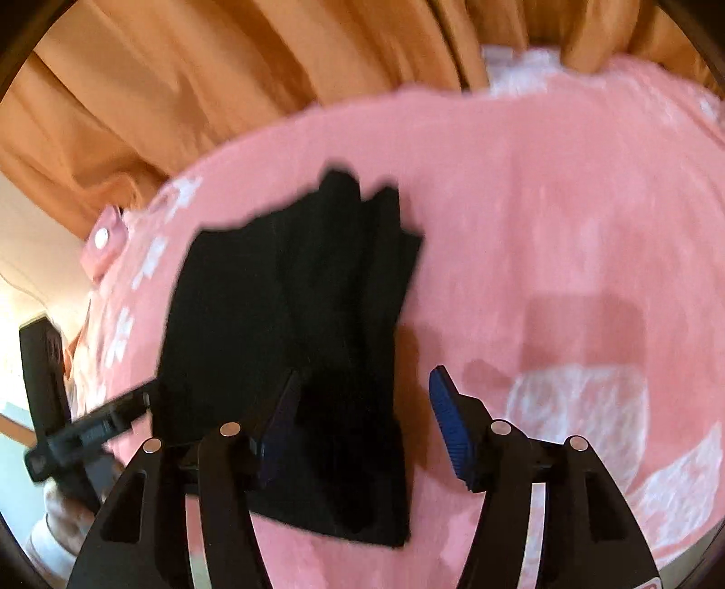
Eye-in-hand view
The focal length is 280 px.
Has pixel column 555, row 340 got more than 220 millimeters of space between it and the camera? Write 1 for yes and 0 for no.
0
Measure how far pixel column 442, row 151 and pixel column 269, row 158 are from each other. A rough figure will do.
Around 227 millimeters.
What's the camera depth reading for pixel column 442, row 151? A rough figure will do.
That's 211 millimeters.
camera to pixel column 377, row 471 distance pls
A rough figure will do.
Roughly 129 millimeters from the viewpoint.
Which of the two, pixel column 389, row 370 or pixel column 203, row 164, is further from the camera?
My answer is pixel column 203, row 164.
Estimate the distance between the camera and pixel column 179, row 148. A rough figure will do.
Depth: 361 millimeters.
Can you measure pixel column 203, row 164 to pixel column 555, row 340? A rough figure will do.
~554 millimeters
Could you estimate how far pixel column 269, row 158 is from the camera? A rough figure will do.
I'd say 315 millimeters.
